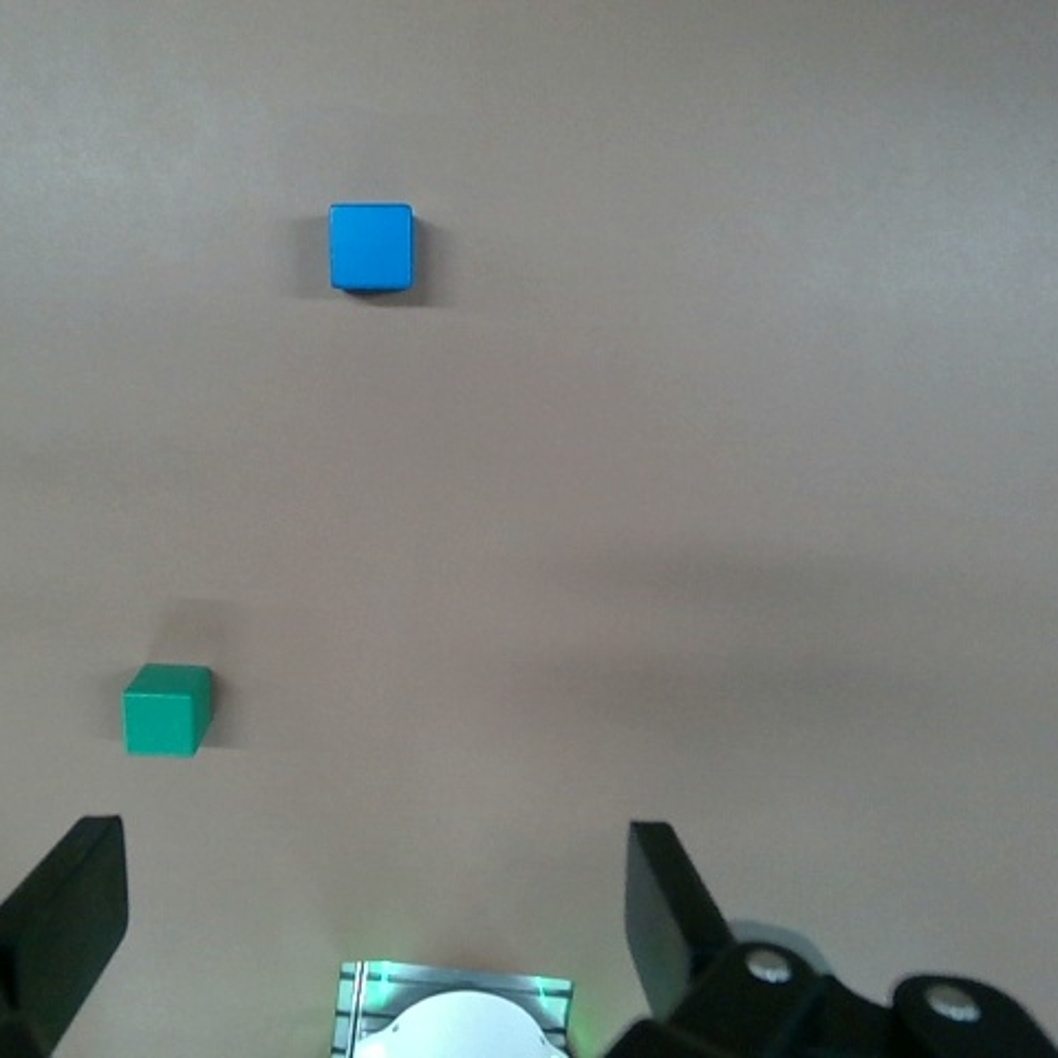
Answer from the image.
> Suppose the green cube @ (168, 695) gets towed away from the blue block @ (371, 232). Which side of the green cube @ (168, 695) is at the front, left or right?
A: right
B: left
B: left
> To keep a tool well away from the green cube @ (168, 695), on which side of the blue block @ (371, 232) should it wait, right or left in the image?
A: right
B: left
A: right
